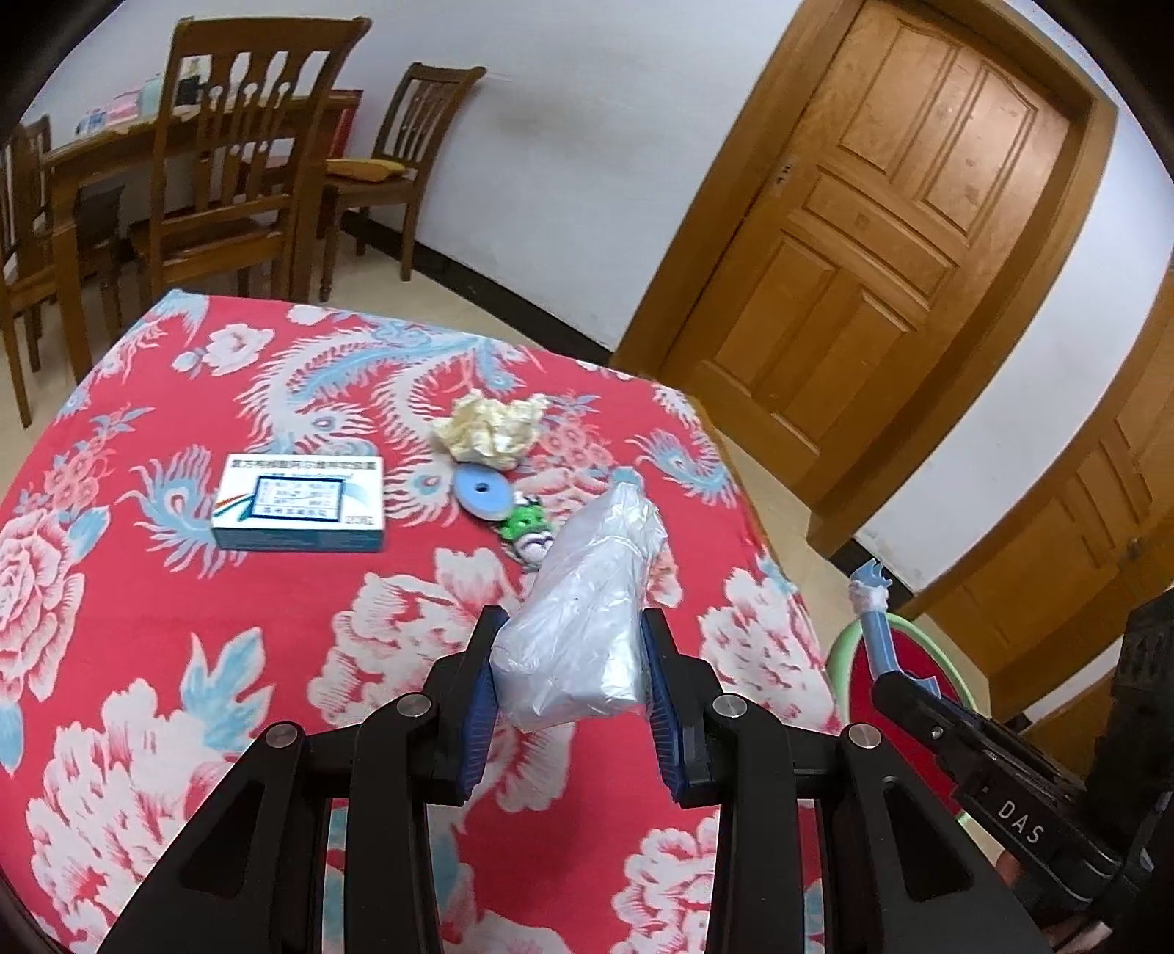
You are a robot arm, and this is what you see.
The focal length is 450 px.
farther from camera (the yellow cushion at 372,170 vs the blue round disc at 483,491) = The yellow cushion.
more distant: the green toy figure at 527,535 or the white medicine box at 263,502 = The green toy figure.
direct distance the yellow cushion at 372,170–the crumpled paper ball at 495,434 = 156.2 cm.
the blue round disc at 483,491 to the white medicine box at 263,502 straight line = 12.2 cm.
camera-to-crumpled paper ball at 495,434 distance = 23.9 cm.
